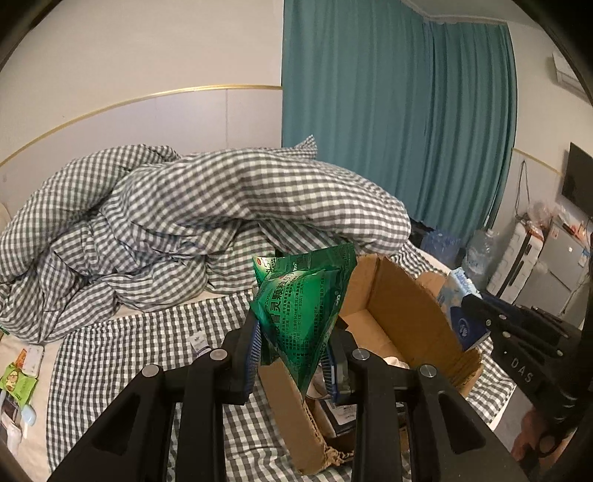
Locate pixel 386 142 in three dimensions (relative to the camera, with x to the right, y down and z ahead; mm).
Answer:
(853, -962, 1684)

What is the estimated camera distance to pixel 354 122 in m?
1.474

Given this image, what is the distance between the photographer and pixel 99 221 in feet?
1.341

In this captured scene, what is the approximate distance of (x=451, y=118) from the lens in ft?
4.857

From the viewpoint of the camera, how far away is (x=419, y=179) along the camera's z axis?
79.75 inches

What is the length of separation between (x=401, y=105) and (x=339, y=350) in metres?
2.193

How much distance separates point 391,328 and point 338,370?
1.312 feet

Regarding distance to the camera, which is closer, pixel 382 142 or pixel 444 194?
pixel 382 142

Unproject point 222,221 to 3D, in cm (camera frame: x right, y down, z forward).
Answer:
(-13.6, -6.7, 46.0)

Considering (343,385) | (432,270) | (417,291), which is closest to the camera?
(343,385)

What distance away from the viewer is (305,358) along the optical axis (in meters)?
0.084

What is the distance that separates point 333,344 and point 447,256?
6.491ft

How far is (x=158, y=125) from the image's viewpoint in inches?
36.66

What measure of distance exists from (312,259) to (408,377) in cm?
6.4

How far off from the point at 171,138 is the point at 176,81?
33.4cm

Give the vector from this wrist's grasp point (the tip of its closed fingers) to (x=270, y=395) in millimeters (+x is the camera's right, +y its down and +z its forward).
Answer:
(-24, 160, 143)

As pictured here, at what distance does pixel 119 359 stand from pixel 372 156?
2.027 meters

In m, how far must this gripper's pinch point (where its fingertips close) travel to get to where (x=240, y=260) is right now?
0.401

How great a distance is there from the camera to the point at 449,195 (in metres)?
1.797

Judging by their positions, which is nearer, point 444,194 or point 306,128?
point 306,128

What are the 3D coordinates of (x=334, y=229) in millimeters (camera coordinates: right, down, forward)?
(85, -46, 416)

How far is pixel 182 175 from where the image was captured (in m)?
0.380

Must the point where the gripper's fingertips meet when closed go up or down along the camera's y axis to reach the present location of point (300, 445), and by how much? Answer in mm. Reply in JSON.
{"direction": "down", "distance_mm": 179}

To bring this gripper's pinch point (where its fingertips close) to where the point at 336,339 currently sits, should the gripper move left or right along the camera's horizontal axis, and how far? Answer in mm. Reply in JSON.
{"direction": "right", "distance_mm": 19}

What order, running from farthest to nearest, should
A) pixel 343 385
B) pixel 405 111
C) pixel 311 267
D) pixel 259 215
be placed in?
pixel 405 111, pixel 259 215, pixel 311 267, pixel 343 385

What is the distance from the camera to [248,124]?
114.8 centimetres

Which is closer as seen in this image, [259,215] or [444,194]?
[259,215]
